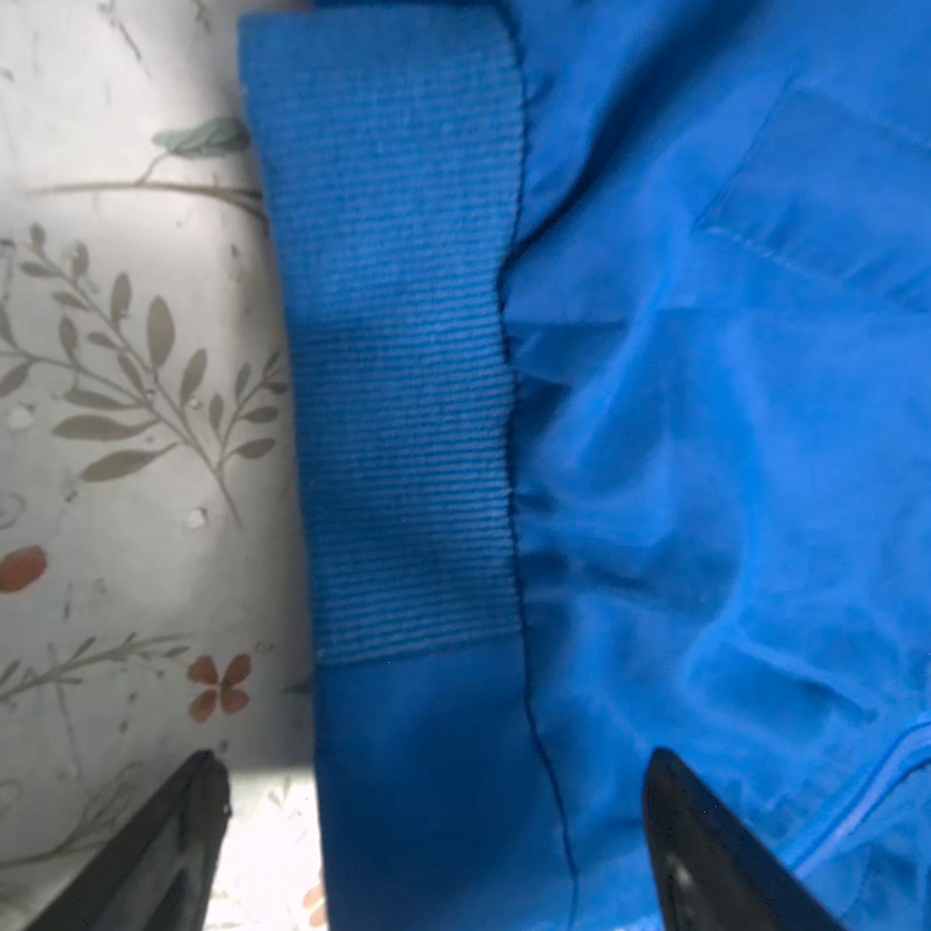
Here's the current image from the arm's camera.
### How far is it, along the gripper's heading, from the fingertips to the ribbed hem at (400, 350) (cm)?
About 3.1 cm along the axis.

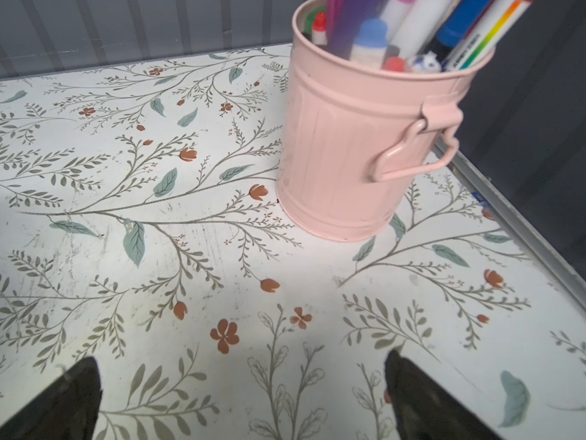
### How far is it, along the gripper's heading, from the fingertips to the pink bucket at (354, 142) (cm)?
About 8.7 cm along the axis.

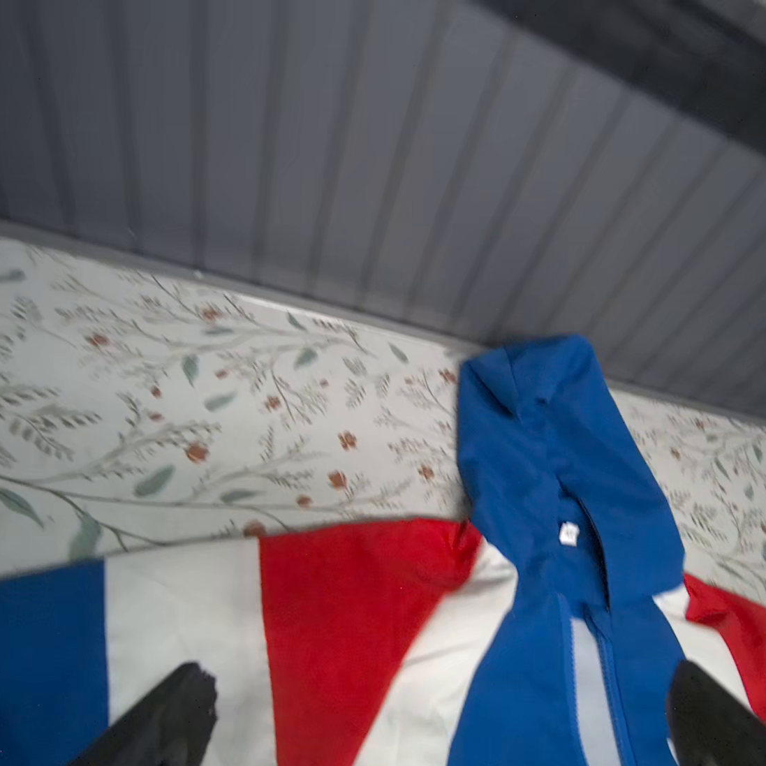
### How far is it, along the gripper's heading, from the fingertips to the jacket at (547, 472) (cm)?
About 29.9 cm along the axis.

